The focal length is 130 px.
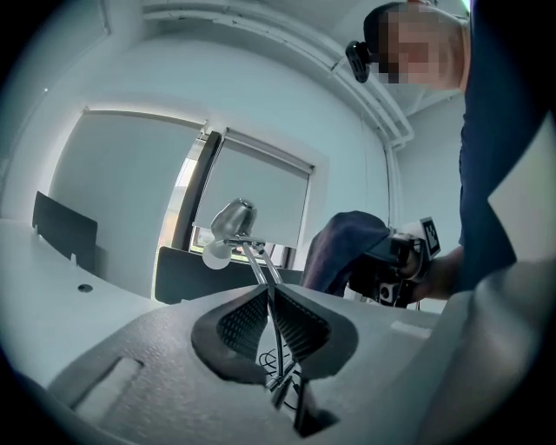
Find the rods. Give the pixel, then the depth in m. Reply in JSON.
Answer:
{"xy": [255, 265], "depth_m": 0.132}

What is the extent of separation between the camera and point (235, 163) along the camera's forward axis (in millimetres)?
767

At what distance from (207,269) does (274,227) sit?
501 millimetres

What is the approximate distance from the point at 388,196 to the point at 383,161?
0.462 meters

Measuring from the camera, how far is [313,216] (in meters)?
0.869

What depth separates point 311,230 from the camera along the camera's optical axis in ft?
2.792

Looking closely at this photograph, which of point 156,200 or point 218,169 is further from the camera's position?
point 218,169

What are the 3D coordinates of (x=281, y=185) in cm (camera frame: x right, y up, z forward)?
(1.9, 24.8, 88.7)

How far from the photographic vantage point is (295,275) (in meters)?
0.630

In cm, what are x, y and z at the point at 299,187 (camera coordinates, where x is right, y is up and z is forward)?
(15.6, 25.3, 94.7)

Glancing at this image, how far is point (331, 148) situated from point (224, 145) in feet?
2.487

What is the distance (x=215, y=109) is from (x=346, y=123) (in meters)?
1.146

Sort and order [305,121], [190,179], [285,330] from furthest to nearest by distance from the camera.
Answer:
[305,121]
[190,179]
[285,330]

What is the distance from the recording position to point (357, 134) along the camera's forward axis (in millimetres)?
1071

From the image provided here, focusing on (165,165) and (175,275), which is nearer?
(175,275)

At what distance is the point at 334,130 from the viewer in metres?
0.912

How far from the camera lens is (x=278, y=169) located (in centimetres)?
88.2

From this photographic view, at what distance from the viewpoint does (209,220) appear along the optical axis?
0.706 metres
